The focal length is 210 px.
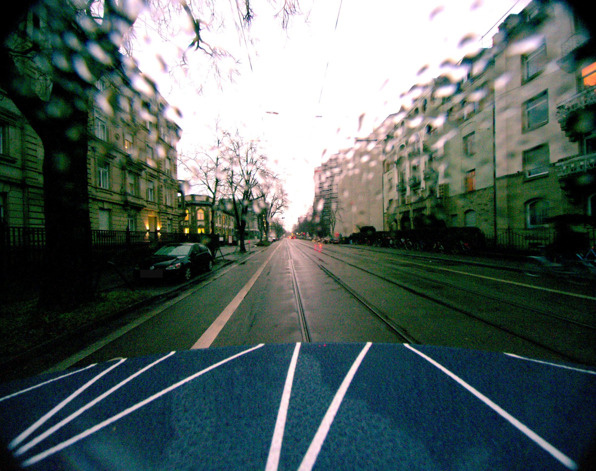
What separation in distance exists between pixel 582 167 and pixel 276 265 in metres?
18.3

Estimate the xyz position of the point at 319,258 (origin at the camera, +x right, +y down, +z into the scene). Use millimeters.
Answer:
(1448, 1484, 15173)

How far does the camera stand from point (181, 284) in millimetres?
7749

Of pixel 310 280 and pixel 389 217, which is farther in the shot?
pixel 389 217

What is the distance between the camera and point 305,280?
7.97 meters

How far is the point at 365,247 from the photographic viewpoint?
26.0 m

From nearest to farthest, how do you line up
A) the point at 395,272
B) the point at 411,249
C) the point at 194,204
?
the point at 395,272 < the point at 411,249 < the point at 194,204

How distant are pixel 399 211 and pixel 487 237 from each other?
11133 mm

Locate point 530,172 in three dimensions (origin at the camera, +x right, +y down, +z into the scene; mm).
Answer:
(16889, -4747, 15275)

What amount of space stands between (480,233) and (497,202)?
4.09m

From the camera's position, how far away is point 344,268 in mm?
10250

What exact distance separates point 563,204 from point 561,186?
52.9 inches

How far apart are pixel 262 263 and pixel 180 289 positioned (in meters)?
6.34

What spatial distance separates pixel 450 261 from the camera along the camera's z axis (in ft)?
38.0

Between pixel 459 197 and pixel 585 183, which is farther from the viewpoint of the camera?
pixel 459 197

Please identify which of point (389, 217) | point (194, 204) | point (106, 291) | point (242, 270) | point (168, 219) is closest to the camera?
point (106, 291)

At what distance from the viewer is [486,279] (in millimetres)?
7456

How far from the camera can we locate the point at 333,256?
54.5 ft

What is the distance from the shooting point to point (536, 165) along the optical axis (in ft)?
48.1

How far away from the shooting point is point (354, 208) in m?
57.1

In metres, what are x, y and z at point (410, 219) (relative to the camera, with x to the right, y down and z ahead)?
(15.12, -2.48, 28.42)

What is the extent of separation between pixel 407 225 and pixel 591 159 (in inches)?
733
